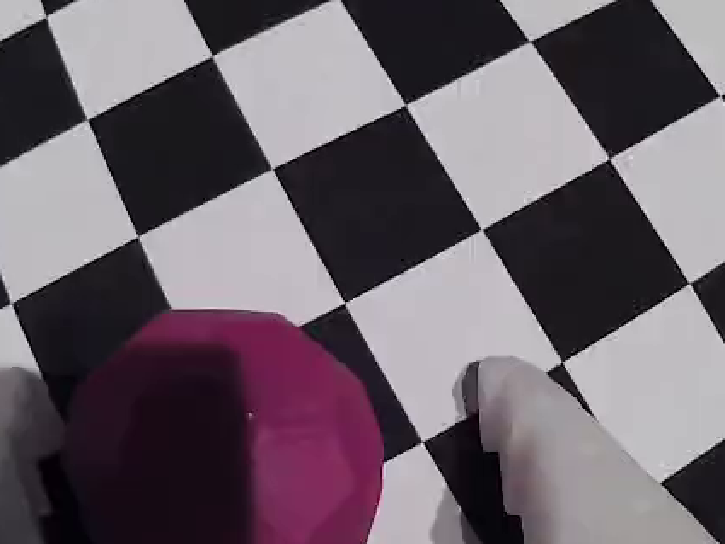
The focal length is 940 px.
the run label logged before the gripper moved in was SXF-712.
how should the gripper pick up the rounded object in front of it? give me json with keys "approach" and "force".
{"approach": "center it between the two fingers and close evenly from both sides", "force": "gentle at first, then just firm enough to stop it slipping"}
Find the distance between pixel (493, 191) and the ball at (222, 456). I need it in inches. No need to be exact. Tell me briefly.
Somewhere around 2 inches.
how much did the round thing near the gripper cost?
i can't tell its price from a photo.
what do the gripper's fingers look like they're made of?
they look like pale plastic or rubber, though it's hard to be certain.
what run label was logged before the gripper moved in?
SXF-712
